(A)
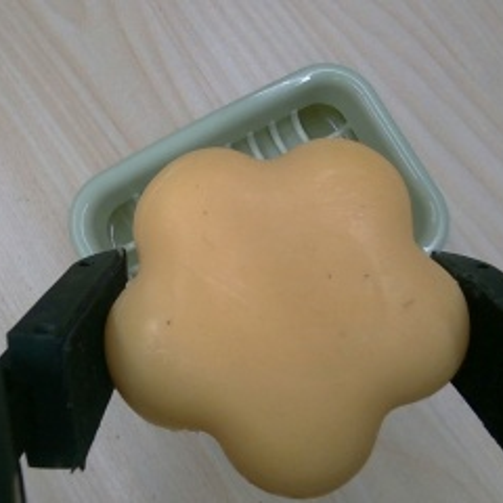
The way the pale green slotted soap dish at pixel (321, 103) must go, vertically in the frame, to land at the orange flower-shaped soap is down.
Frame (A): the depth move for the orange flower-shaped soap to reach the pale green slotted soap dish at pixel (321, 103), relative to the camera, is farther
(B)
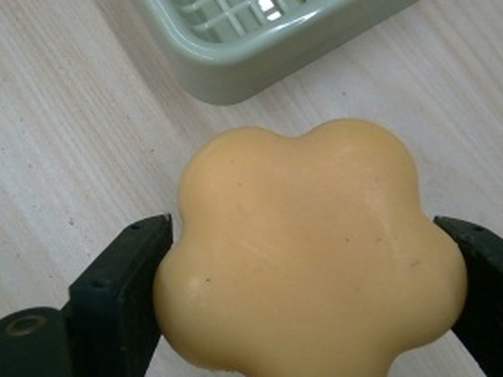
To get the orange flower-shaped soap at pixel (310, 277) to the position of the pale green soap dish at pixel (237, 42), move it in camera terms 1.8 centimetres left, 6.9 centimetres up and 5.8 centimetres forward.
